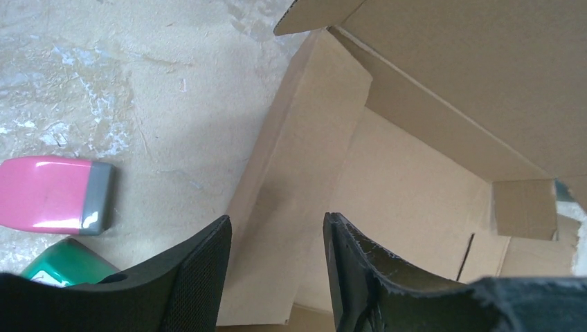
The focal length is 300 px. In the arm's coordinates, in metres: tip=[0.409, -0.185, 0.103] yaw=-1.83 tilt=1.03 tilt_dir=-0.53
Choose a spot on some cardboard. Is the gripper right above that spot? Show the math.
Cardboard: pixel (477, 86)
Going straight down, the gripper lands at: (266, 216)
Gap right in the picture ≈ 0.129 m
Gap up in the picture ≈ 0.085 m
Picture right, in the arm's axes = (cos(yaw), sin(yaw)) = (cos(-1.83), sin(-1.83)) = (-0.256, -0.967)
Picture up, in the arm's axes = (-sin(yaw), cos(yaw)) = (0.967, -0.256)
Move = gap right × picture right + gap up × picture up = 0.129 × (-0.256, -0.967) + 0.085 × (0.967, -0.256) = (0.049, -0.147) m
New position = tip + move = (0.409, -0.185) + (0.049, -0.147) = (0.458, -0.332) m
Length of the move = √(0.049² + (-0.147)²) = 0.155 m
Lined up (within 0.02 m)? 0.155 ≥ 0.02, so no
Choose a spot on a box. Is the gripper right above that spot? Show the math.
Box: pixel (428, 150)
Going straight down, the gripper lands at: (266, 216)
Gap right in the picture ≈ 0.183 m
Gap up in the picture ≈ 0.063 m
Picture right, in the arm's axes = (cos(yaw), sin(yaw)) = (cos(-1.83), sin(-1.83)) = (-0.256, -0.967)
Picture up, in the arm's axes = (-sin(yaw), cos(yaw)) = (0.967, -0.256)
Move = gap right × picture right + gap up × picture up = 0.183 × (-0.256, -0.967) + 0.063 × (0.967, -0.256) = (0.014, -0.193) m
New position = tip + move = (0.409, -0.185) + (0.014, -0.193) = (0.423, -0.378) m
Length of the move = √(0.014² + (-0.193)²) = 0.194 m
Lined up (within 0.02 m)? 0.194 ≥ 0.02, so no
